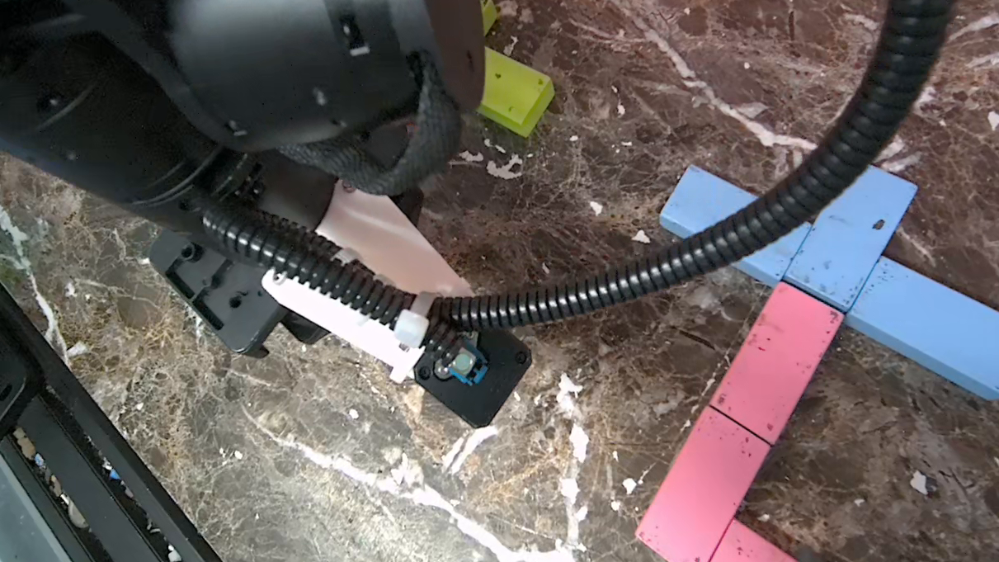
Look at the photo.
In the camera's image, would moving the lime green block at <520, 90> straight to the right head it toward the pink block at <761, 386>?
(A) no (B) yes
(B) yes

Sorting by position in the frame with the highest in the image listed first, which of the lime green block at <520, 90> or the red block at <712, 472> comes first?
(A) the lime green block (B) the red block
(A) the lime green block

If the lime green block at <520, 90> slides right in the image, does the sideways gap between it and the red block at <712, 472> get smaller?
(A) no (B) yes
(B) yes

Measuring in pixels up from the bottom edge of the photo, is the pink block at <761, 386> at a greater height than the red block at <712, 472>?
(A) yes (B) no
(A) yes

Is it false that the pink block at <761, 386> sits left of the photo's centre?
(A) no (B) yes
(B) yes

